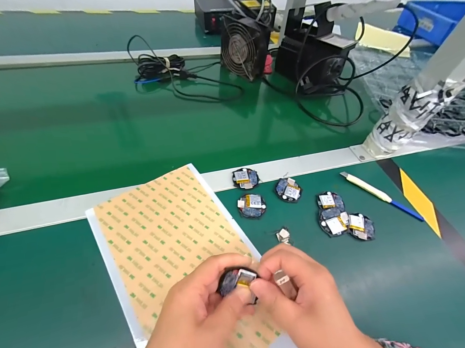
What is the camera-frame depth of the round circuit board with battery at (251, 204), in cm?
33.7
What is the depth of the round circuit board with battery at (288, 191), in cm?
36.0
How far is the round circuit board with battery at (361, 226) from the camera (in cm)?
33.3
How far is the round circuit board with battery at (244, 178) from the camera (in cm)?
36.6
